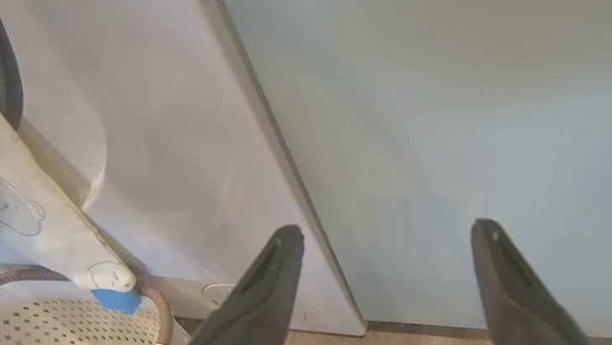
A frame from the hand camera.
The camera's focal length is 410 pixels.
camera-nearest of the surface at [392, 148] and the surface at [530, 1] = the surface at [530, 1]
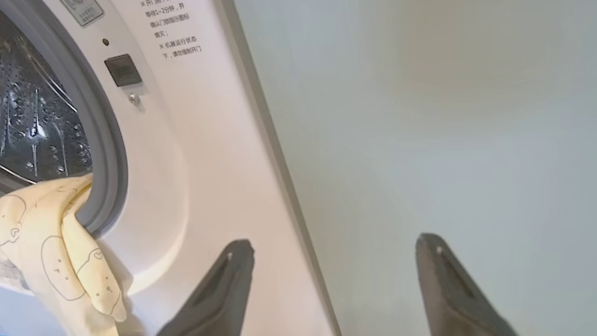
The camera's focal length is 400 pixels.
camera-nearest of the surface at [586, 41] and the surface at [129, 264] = the surface at [586, 41]
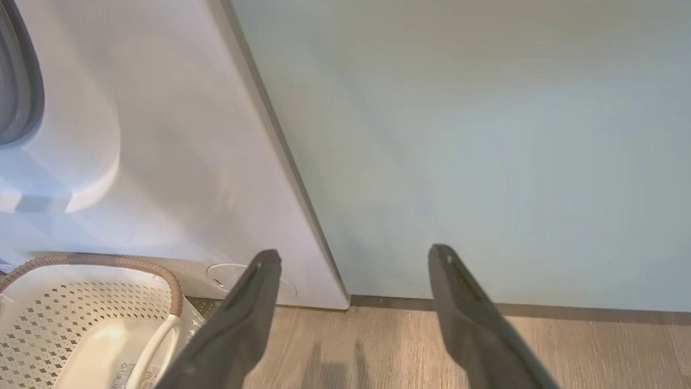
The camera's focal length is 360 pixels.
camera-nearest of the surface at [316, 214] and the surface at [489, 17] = the surface at [489, 17]
